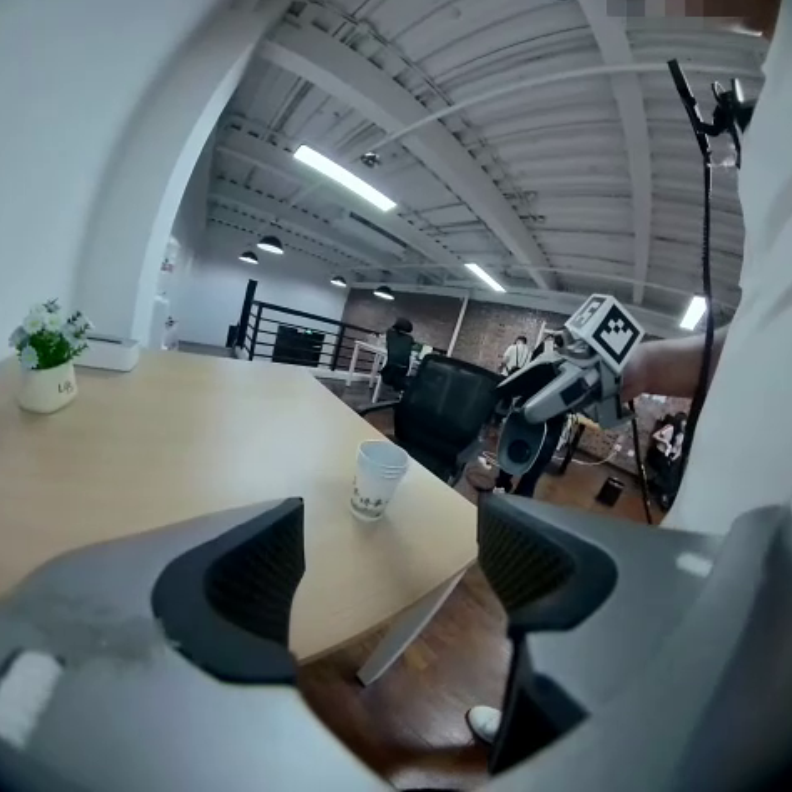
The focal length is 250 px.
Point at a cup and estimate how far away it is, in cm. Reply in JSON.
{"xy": [376, 483], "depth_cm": 31.9}
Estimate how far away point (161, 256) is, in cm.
117.5
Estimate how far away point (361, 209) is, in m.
3.820
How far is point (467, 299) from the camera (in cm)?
515.5
